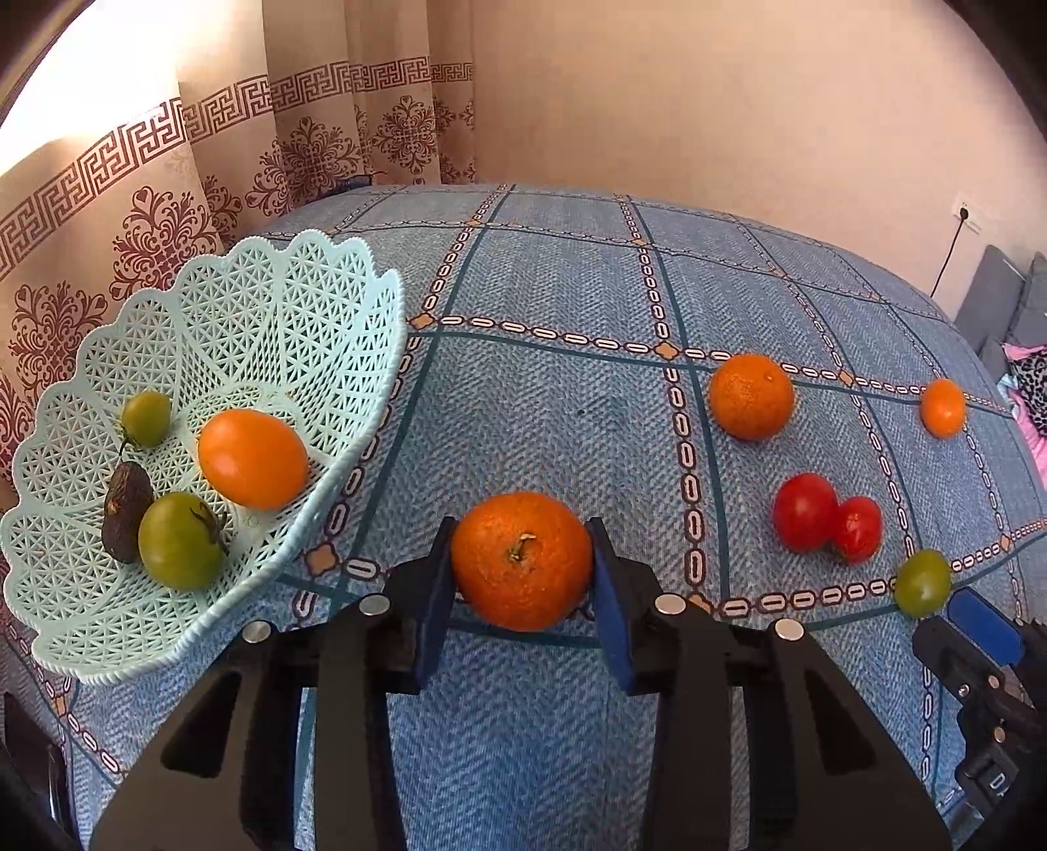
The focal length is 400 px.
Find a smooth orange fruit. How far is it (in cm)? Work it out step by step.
Location: (521, 550)
Edge pixels: (451, 561), (591, 561)
Size in the image = 591 - 451 = 140 px
Physical size ≈ 3.6 cm
Distance = focal length * physical size / size in the image = 400 * 3.6 / 140 = 10.3 cm
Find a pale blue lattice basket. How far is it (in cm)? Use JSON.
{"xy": [300, 335], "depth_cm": 17.2}
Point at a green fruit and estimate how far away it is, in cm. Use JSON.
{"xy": [180, 542], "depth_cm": 9.0}
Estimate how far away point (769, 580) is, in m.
0.12
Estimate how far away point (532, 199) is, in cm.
34.7
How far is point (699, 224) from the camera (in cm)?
33.1
